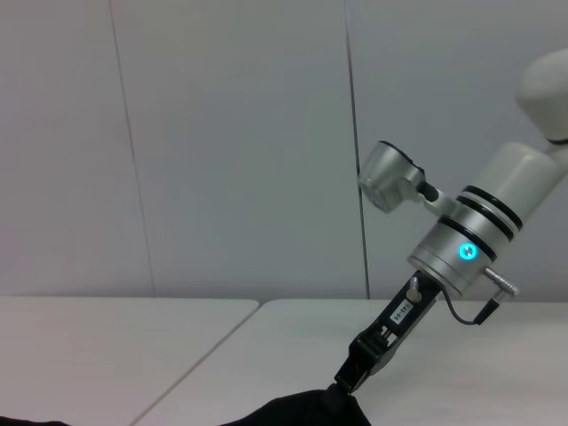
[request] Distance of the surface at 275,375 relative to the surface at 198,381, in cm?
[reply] 8.4 cm
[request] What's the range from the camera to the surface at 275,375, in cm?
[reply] 57.8 cm
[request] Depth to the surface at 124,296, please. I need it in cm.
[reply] 92.2 cm
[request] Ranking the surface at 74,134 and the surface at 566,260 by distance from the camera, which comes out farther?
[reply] The surface at 74,134
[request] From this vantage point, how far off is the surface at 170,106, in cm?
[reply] 80.1 cm
